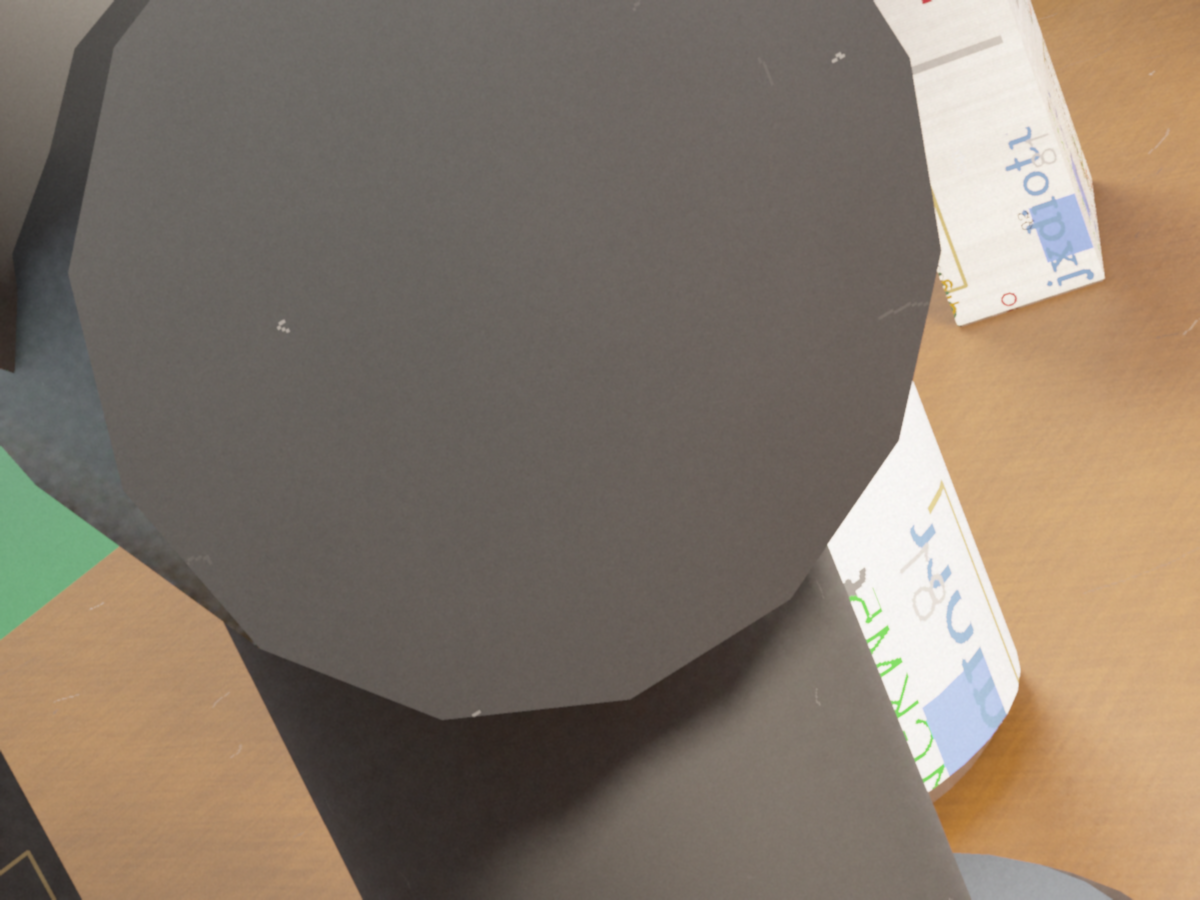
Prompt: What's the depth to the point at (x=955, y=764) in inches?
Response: 15.7 inches.

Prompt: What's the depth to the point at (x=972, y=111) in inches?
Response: 23.0 inches.

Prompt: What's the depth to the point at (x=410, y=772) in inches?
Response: 9.5 inches.

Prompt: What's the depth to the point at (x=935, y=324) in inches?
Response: 24.3 inches.

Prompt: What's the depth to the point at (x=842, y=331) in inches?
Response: 8.8 inches.

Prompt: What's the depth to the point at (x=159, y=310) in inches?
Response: 7.8 inches.

